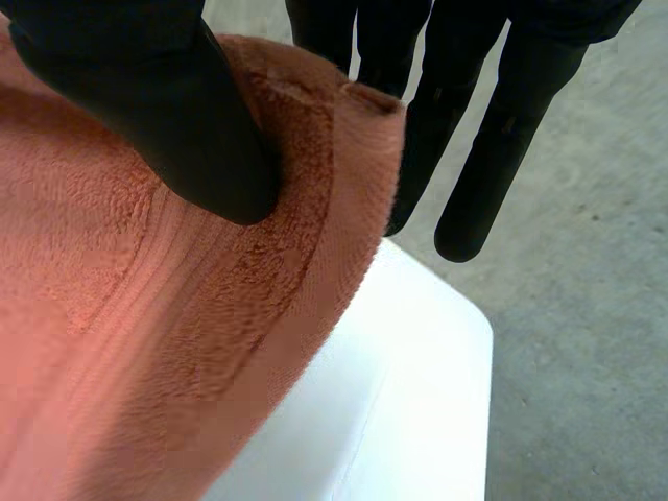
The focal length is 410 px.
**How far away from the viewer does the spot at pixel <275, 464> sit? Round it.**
Close to 30 centimetres.

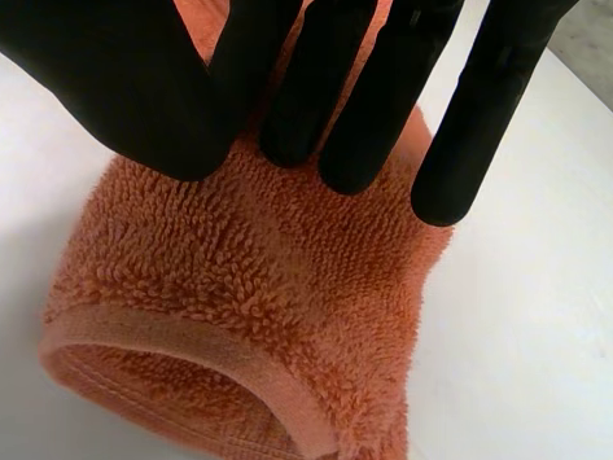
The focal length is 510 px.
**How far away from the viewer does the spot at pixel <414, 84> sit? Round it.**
Close to 13 centimetres.

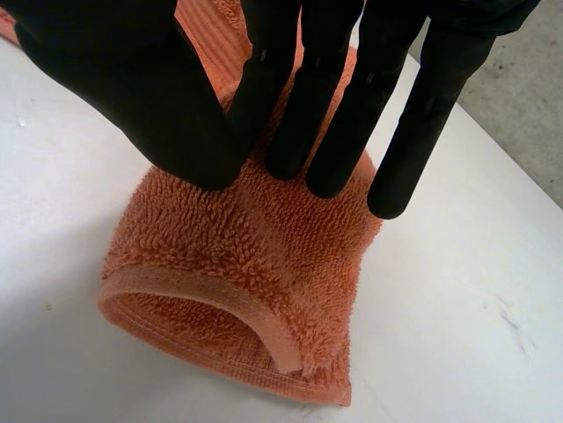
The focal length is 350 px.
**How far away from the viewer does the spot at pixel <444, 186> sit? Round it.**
Close to 35 centimetres.

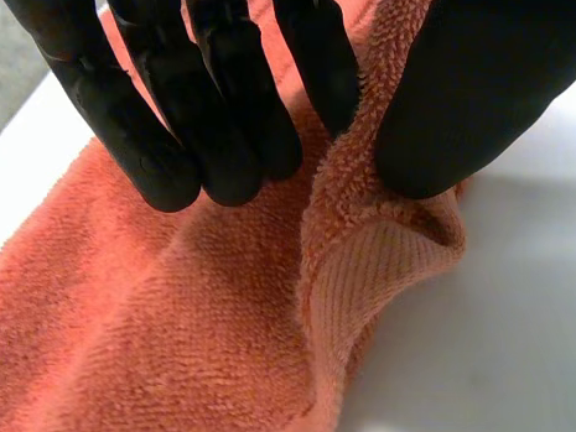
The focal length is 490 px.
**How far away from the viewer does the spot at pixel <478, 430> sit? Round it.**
Close to 11 centimetres.

